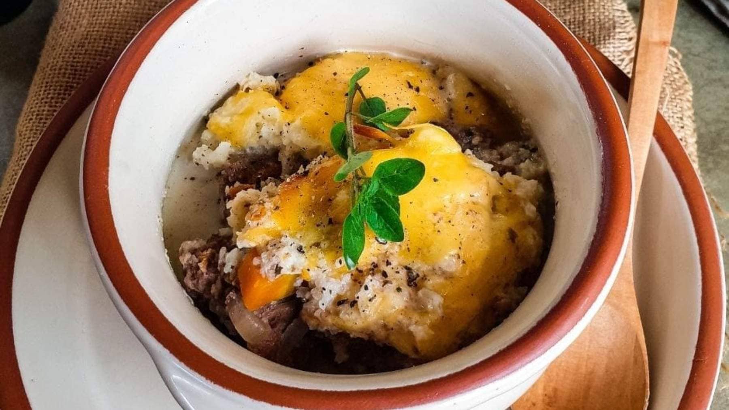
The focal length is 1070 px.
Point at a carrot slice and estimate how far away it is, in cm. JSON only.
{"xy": [261, 283], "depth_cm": 30.0}
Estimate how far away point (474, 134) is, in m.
0.34
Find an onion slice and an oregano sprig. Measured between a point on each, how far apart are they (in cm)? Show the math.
Onion slice: at (247, 322), depth ≈ 30.7 cm
Oregano sprig: at (380, 182), depth ≈ 29.1 cm
Gap across the image ≈ 5.5 cm
Depth gap = 30.7 - 29.1 = 1.6 cm
Total distance = √(gap across the image² + depth gap²) = √(5.5² + 1.6²) = 5.7 cm
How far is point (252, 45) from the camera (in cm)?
35.6
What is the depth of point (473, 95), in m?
0.35
